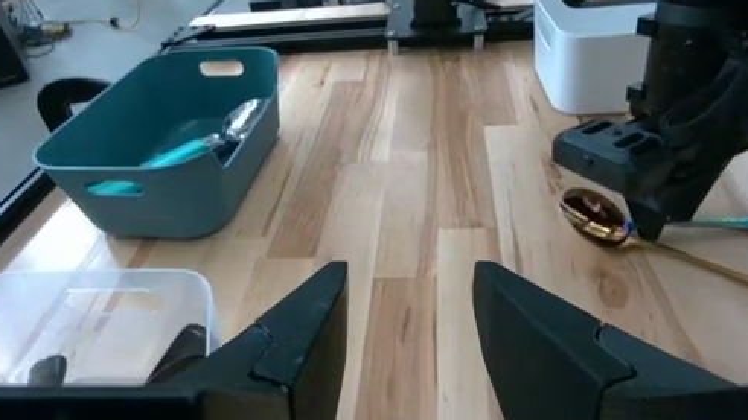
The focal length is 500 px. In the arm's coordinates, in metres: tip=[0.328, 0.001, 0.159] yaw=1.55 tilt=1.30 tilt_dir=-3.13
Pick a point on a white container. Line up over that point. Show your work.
White container: at (102, 317)
Spot straight below the gripper: below the image
Offset right in the image ≈ -0.214 m
Offset up in the image ≈ 0.148 m
Image right, in the arm's axes = (cos(yaw), sin(yaw)) = (cos(1.55), sin(1.55)) = (0.021, 1.000)
Image up, in the arm's axes = (-sin(yaw), cos(yaw)) = (-1.000, 0.021)
Move = offset right * image right + offset up * image up = -0.214 * (0.021, 1.000) + 0.148 * (-1.000, 0.021) = (-0.152, -0.211) m
Target = tip + move = (0.328, 0.001) + (-0.152, -0.211) = (0.176, -0.210) m
Length of the move = sqrt((-0.152)^2 + (-0.211)^2) = 0.260 m
Lined up already (within 0.02 m)? 0.260 >= 0.02, so no
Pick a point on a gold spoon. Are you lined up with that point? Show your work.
Gold spoon: at (593, 215)
Spot straight below the gripper: below the image
Offset right in the image ≈ 0.131 m
Offset up in the image ≈ 0.199 m
Image right, in the arm's axes = (cos(yaw), sin(yaw)) = (cos(1.55), sin(1.55)) = (0.021, 1.000)
Image up, in the arm's axes = (-sin(yaw), cos(yaw)) = (-1.000, 0.021)
Move = offset right * image right + offset up * image up = 0.131 * (0.021, 1.000) + 0.199 * (-1.000, 0.021) = (-0.196, 0.135) m
Target = tip + move = (0.328, 0.001) + (-0.196, 0.135) = (0.132, 0.136) m
Length of the move = sqrt((-0.196)^2 + 0.135^2) = 0.238 m
Lined up (within 0.02 m)? 0.238 >= 0.02, so no
